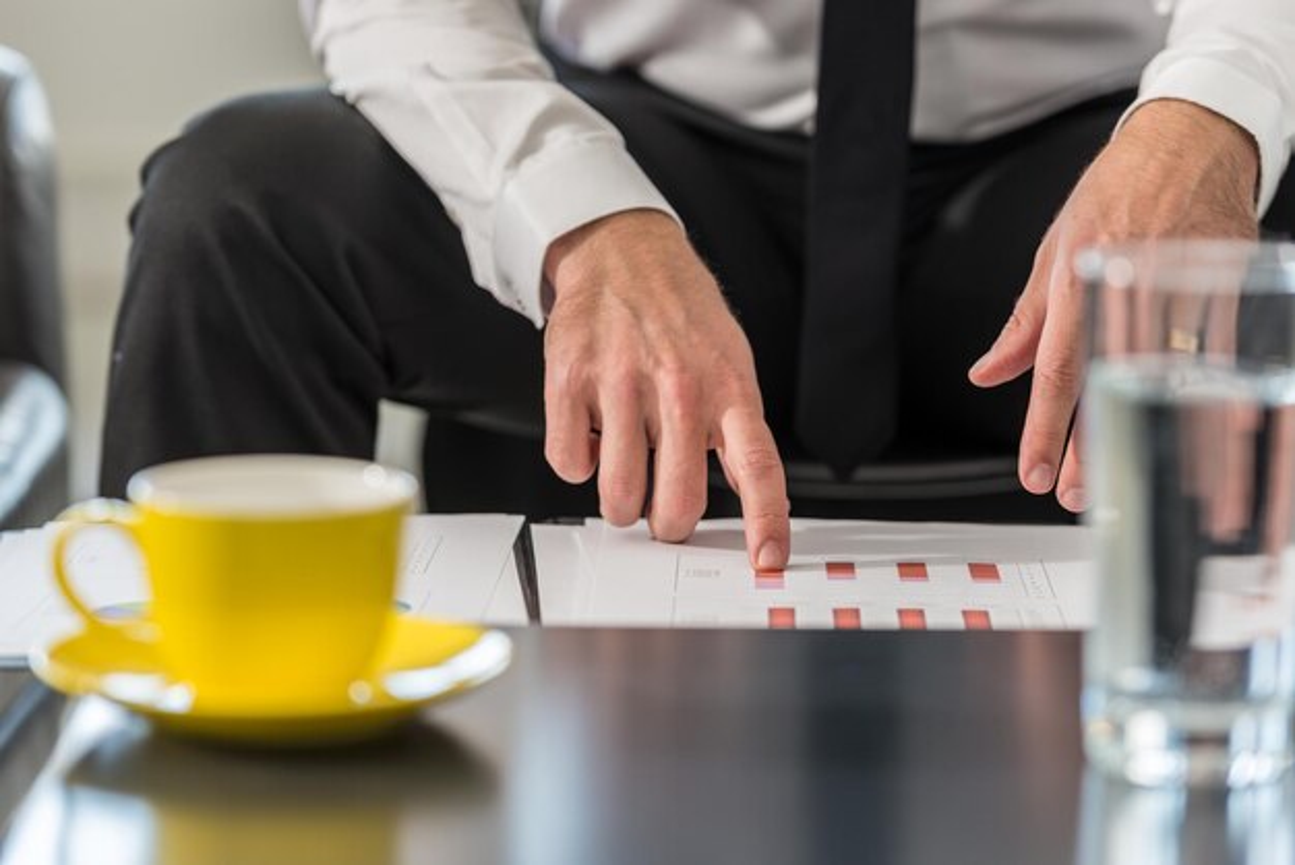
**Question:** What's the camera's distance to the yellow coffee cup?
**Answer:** 108.9 cm

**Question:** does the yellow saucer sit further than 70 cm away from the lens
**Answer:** yes

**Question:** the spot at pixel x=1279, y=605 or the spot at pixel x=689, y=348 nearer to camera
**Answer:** the spot at pixel x=1279, y=605

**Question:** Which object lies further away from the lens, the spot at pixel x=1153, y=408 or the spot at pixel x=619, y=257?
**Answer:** the spot at pixel x=619, y=257

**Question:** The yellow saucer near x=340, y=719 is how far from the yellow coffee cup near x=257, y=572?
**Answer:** 5.4 cm

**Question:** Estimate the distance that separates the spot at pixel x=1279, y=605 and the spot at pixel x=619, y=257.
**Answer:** 62.1 cm

